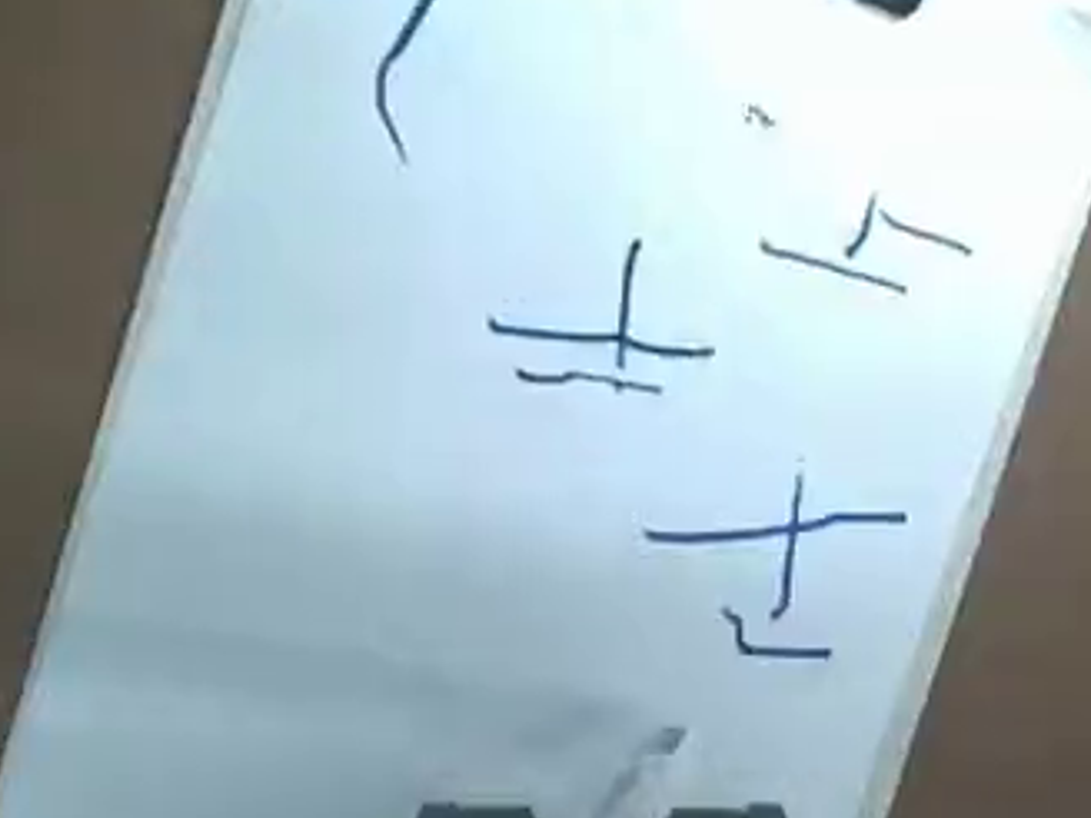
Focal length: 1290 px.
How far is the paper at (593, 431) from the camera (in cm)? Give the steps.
Physical size ≈ 21.8 cm
Opposite edges: (147, 282), (967, 557)
Size in the image = √((967 − 147)² + (557 − 282)²) = 865 px
Distance from the camera = focal length × physical size ÷ size in the image = 1290 × 21.8 ÷ 865 = 32.5 cm
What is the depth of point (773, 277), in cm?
32.8
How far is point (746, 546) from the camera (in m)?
0.336
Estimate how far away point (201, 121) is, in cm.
30.2
